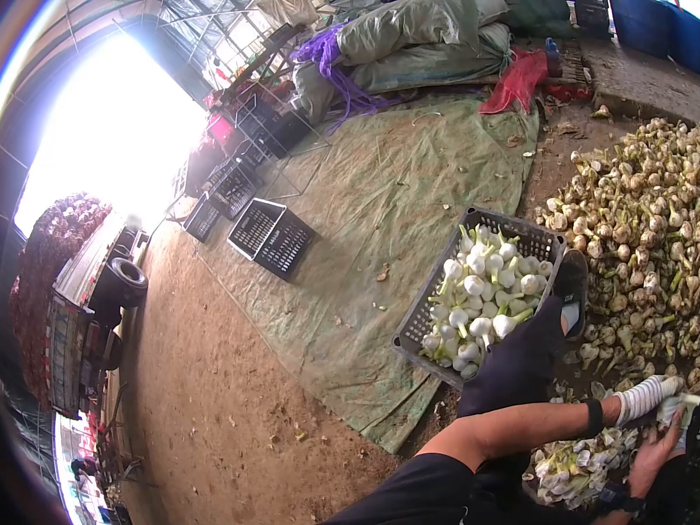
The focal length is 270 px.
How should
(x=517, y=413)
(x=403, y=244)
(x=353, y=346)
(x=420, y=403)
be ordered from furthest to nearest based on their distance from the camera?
1. (x=403, y=244)
2. (x=353, y=346)
3. (x=420, y=403)
4. (x=517, y=413)

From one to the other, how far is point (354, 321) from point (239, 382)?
73.5 centimetres

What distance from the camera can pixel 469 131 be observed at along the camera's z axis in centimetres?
114.6

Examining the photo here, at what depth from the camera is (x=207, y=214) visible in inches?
95.27

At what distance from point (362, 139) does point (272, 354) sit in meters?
1.399

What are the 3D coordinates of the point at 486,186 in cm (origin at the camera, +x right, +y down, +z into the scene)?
(55.3, -31.0, 96.1)

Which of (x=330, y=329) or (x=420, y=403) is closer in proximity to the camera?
(x=420, y=403)

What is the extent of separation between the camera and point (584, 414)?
20.8cm

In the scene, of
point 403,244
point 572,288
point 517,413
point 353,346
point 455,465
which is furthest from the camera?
point 403,244

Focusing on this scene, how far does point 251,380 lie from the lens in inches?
45.47

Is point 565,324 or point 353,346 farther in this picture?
point 353,346

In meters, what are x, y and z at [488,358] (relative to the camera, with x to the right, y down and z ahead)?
(0.199, 0.144, 0.338)

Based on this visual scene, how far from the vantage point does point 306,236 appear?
1333 mm

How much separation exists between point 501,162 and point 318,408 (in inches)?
49.32

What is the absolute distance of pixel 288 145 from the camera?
223.9 centimetres

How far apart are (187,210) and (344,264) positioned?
11.698 ft

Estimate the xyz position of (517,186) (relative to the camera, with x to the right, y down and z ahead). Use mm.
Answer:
(648, -296, 869)

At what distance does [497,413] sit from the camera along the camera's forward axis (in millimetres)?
277

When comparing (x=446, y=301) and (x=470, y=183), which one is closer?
(x=446, y=301)

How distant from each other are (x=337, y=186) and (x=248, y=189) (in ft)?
3.729

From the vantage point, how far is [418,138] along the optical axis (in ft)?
4.422

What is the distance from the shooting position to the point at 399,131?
1.494 m

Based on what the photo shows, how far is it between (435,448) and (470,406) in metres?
0.116
